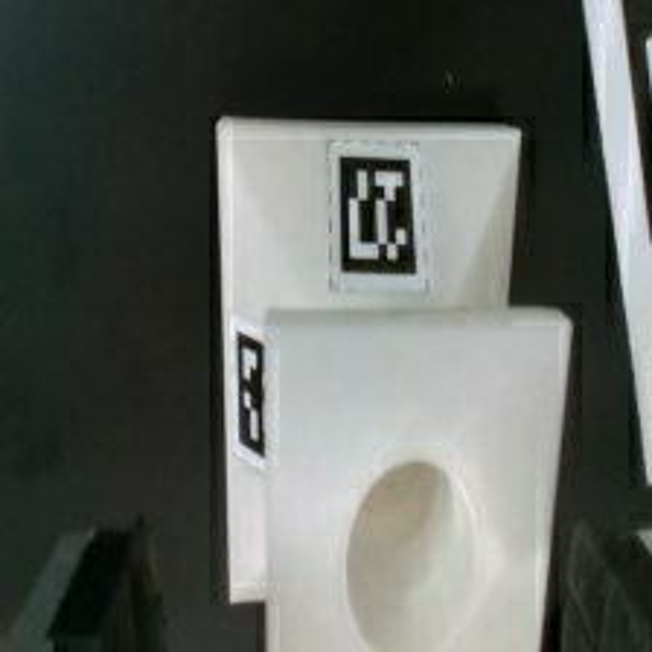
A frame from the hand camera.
### From pixel (243, 522), how far is pixel (490, 289) (centimeters)? Use a full sentence.
Taking depth into account, pixel (243, 522) and pixel (490, 289) are 8.3 cm apart.

### From pixel (429, 33), how far is pixel (452, 193) (centimeters)? Use a full sentence.
Taking depth into account, pixel (429, 33) and pixel (452, 193) are 3.0 cm apart.

### From pixel (146, 219), how far is pixel (580, 199) (centimeters)? Use a full sentence.
Taking depth into account, pixel (146, 219) and pixel (580, 199) are 13.5 cm apart.

### Let me know whether pixel (429, 33) is farther from the camera than 20 cm. Write 1 for yes and 0 for no.
0

